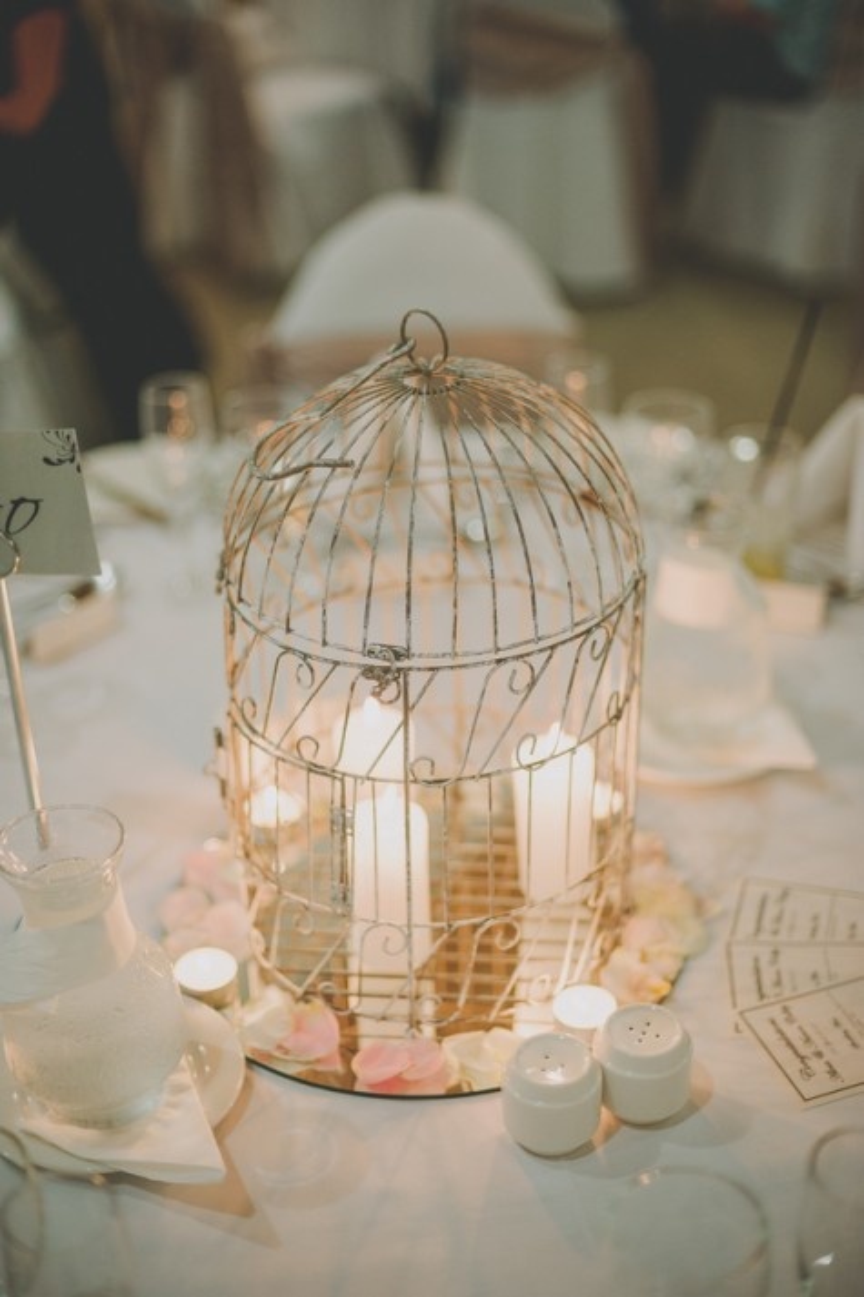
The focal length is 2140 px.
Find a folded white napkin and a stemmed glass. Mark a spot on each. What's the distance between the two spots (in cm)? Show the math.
Folded white napkin: at (146, 1139), depth: about 102.1 cm
Stemmed glass: at (180, 455), depth: about 147.5 cm
Offset across the image: about 36.9 cm
Depth offset = 147.5 - 102.1 = 45.4 cm
Straight-line distance = sqrt(offset across the image^2 + depth offset^2) = sqrt(36.9^2 + 45.4^2) = 58.5 cm
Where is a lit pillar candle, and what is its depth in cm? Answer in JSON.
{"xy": [390, 883], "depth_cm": 110.2}
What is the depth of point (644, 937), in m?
1.145
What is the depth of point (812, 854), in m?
1.218
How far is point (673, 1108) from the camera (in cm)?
104.5
